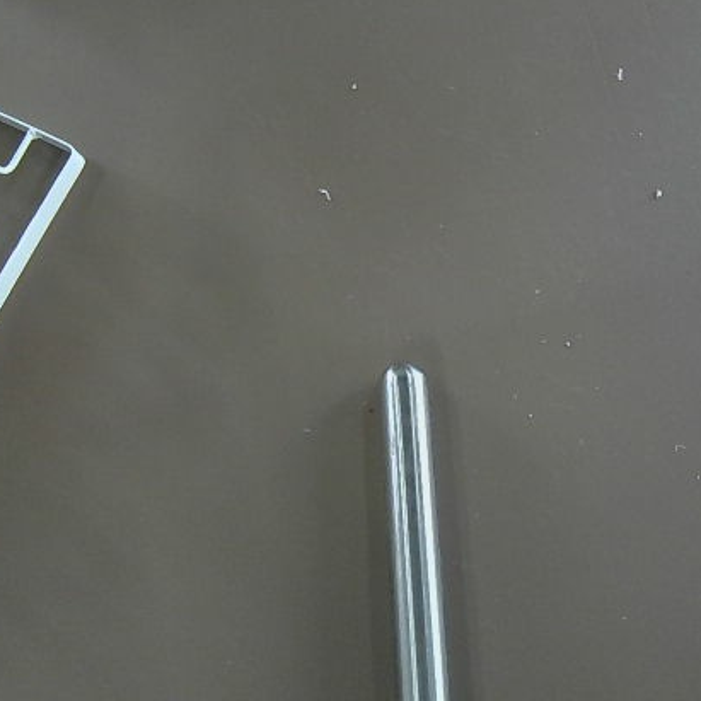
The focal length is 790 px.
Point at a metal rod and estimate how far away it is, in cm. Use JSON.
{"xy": [415, 534], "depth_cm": 37.6}
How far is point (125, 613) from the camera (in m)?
0.372
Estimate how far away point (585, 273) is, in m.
0.415
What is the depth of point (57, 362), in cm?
39.6
